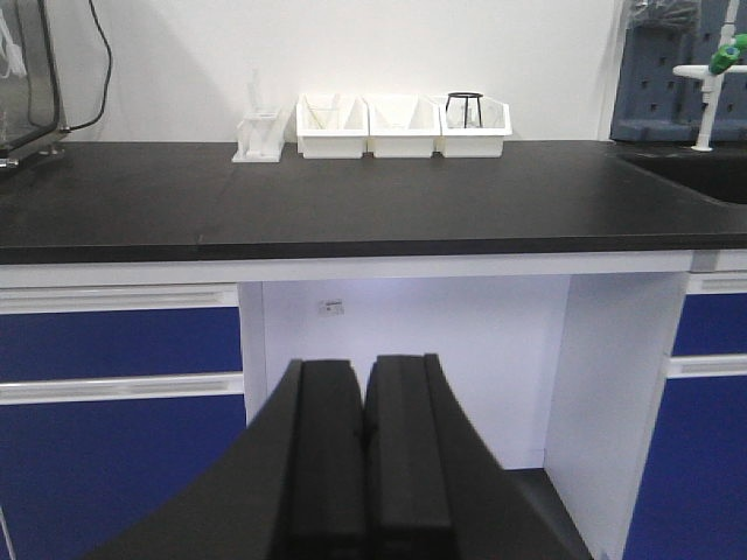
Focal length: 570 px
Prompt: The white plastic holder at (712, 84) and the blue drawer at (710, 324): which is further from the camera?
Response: white plastic holder

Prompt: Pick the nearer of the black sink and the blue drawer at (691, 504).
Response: blue drawer

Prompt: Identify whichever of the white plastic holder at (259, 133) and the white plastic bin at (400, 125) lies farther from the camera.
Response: white plastic bin

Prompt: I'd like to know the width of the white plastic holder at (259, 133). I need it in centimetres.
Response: 9.7

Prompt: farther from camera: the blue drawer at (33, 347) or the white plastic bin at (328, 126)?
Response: white plastic bin

